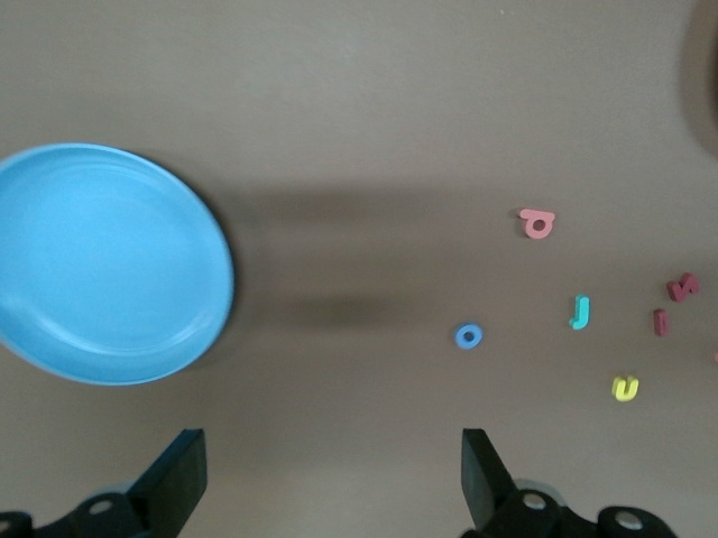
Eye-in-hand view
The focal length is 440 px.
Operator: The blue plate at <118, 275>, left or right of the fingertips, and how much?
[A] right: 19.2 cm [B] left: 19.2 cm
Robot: B
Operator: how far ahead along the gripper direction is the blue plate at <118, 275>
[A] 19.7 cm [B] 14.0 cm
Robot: A
